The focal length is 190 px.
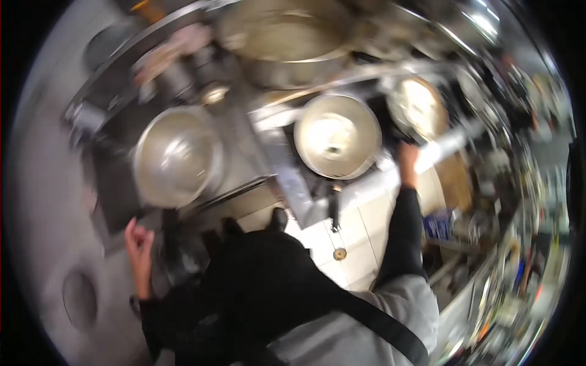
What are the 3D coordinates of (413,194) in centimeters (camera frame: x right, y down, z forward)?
(32.4, 2.3, 44.0)

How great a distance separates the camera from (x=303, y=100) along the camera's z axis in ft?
2.080

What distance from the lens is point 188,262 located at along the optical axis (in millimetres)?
1007

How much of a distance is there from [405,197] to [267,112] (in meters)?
0.562

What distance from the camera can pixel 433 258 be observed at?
130.6 cm

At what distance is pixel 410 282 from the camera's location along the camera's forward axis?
19.8 centimetres

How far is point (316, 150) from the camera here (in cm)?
68.5

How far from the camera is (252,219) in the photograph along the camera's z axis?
4.793ft

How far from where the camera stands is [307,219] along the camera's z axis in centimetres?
66.6

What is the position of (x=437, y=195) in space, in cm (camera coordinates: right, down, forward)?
(142.9, 10.0, 147.9)

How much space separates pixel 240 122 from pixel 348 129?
368 millimetres

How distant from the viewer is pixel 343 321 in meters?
0.164

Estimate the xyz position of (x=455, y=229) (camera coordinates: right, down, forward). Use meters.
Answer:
(1.333, 0.363, 1.095)

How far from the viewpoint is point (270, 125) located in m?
0.691

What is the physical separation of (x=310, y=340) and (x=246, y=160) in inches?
20.56

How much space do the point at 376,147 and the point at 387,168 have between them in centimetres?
13.6
